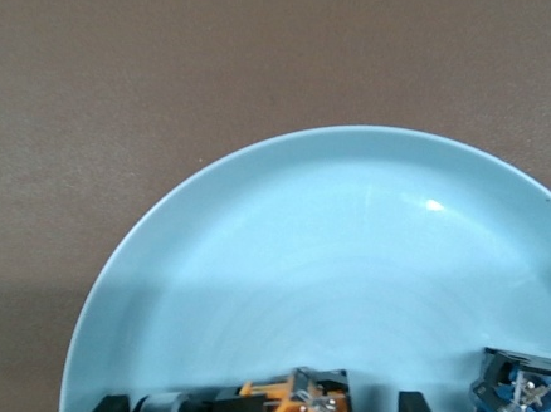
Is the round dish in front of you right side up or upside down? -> It looks right side up.
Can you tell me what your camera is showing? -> A light blue plate sits on a plain brown surface, with black and orange mechanical parts along the bottom edge of the view.
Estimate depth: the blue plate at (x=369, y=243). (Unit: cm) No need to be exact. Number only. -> 16
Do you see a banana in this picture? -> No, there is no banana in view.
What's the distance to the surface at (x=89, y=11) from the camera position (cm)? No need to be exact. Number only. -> 18
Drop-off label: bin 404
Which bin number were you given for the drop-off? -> Bin 404
